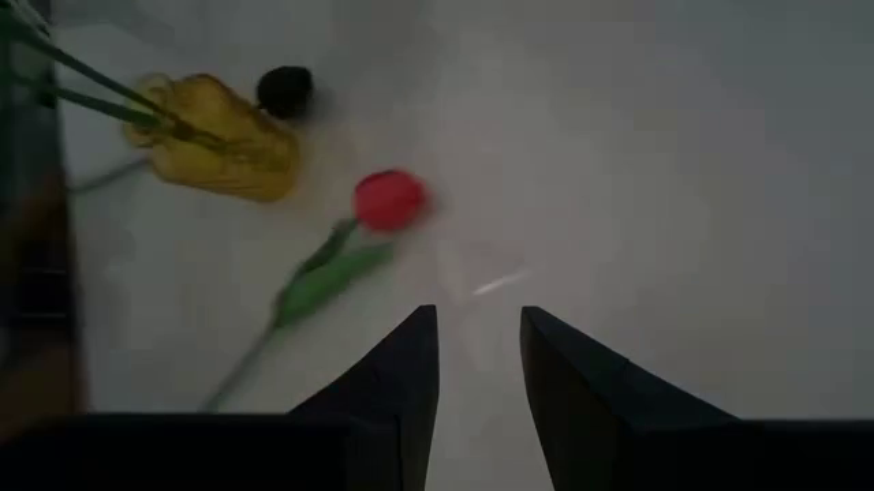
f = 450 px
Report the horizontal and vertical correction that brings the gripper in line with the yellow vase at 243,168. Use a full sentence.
For a straight-on approach to the yellow vase at 243,168, shift the end effector 13.7 cm left and 0.4 cm up.

